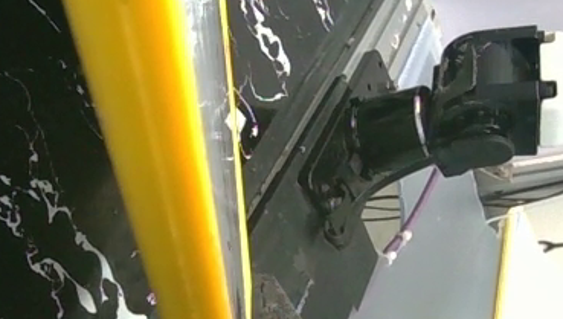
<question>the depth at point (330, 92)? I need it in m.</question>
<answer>0.525 metres</answer>
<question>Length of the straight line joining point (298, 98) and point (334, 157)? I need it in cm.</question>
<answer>5.3 centimetres</answer>
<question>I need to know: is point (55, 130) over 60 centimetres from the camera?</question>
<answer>no</answer>
